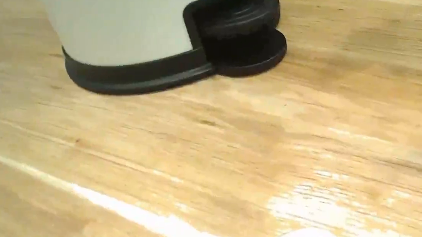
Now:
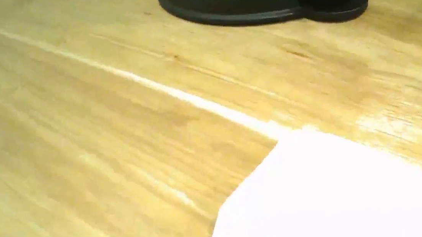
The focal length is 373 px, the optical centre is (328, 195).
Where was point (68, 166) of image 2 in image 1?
out of view
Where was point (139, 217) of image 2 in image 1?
out of view
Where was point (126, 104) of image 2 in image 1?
[25, 209]
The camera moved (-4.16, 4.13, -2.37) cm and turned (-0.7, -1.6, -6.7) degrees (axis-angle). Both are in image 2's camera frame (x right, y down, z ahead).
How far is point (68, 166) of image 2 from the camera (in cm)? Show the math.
Same point in image 1: out of view, so can't triangulate
Estimated depth ≈ 18.9 cm
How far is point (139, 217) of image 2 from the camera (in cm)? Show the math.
Same point in image 1: out of view, so can't triangulate
Estimated depth ≈ 17.0 cm
